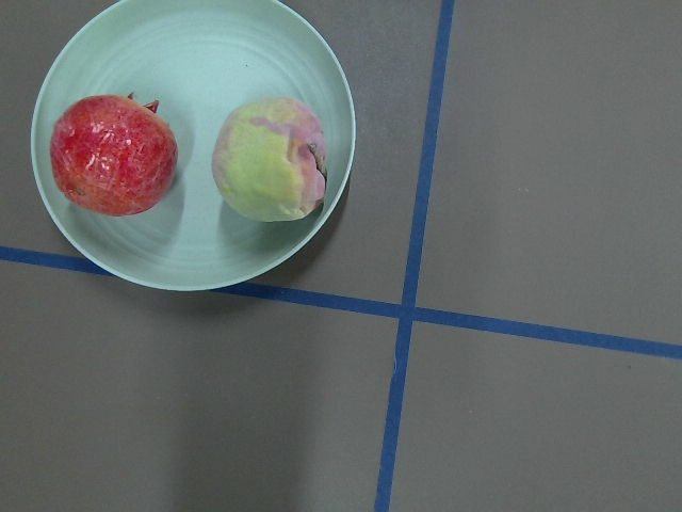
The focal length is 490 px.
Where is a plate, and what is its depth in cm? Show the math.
Position in the image: (205, 58)
Edge pixels: (31, 145), (354, 145)
Apparent size = 354 - 31 = 323 px
Actual size: about 22.7 cm
Distance from the camera = focal length * actual size / apparent size = 490 * 22.7 / 323 = 34.4 cm
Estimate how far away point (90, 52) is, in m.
0.362
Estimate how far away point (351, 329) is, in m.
0.361
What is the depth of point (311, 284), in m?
0.365
